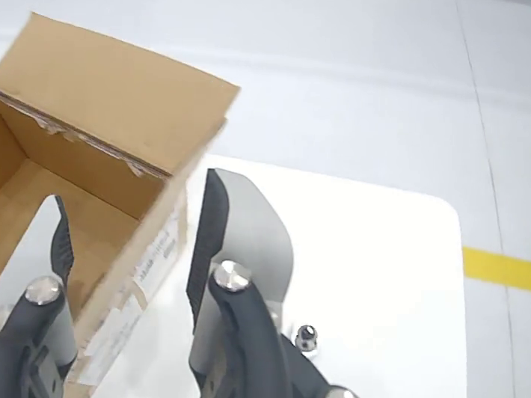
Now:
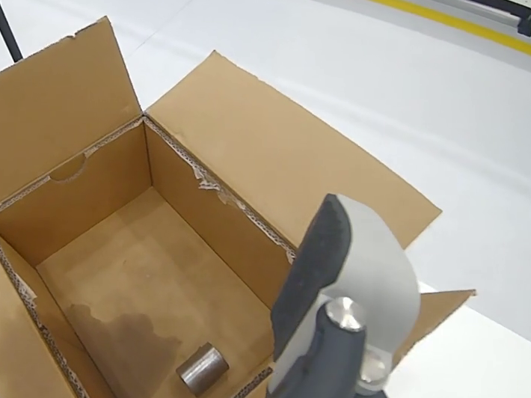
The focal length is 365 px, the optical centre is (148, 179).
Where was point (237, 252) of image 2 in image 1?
[106, 184]
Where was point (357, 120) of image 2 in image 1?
[235, 62]
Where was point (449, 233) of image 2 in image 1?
[333, 134]
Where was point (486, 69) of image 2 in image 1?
out of view
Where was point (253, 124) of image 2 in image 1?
[78, 65]
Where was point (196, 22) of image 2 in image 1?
[67, 12]
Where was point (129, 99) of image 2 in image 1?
out of view
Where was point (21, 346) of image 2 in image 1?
out of view
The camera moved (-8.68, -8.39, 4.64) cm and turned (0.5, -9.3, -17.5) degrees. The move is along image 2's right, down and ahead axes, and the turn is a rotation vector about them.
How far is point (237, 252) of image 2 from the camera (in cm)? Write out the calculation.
Match in image 1: (106, 184)
Lens distortion: small
With the camera's turn undone = (106, 184) rotated by (-0.5, 9.3, 17.5) degrees = (164, 183)
Disparity in x = 164 - 237 = -73 px
Pixels from centre = 164 - 148 = 16 px
Depth = (focal length * move right - pixels from centre * move ahead) / disparity = (365 * (-8.68) - 16 * 4.64) / (-73) = (-3168.2 - 74.24) / (-73) = -3242.44 / (-73) = 44.4 cm
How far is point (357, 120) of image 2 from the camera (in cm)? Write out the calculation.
Match in image 1: (235, 62)
Lens distortion: too large to triangulate
Depth by eye: about 142.2 cm
